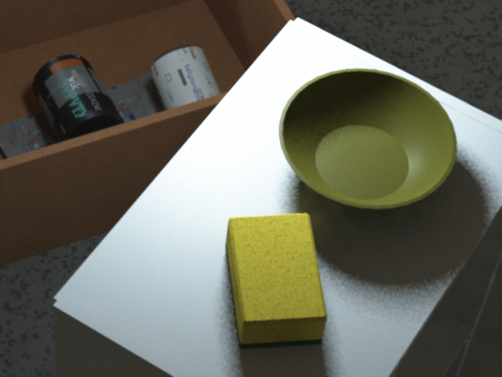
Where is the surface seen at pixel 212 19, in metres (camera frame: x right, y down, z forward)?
(-0.048, -0.211, 1.950)

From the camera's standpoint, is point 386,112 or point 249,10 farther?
point 249,10

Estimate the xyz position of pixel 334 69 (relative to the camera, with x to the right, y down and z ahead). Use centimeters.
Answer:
(6.5, -9.3, 122.3)

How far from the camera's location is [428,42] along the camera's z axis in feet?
6.428

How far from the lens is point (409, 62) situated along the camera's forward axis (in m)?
1.937

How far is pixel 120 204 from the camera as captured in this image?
1.717m

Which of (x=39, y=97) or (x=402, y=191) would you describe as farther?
(x=39, y=97)

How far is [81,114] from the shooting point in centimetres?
171.8

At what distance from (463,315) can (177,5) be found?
2.374 feet

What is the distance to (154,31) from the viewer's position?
1929mm

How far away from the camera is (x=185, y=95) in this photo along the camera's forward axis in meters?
1.757

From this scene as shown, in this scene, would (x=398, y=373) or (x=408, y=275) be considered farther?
(x=398, y=373)

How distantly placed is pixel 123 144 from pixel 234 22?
1.045ft

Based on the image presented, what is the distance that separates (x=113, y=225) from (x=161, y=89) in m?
0.166

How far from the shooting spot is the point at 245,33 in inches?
73.30

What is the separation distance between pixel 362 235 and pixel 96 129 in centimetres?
66.2

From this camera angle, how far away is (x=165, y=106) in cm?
178.0
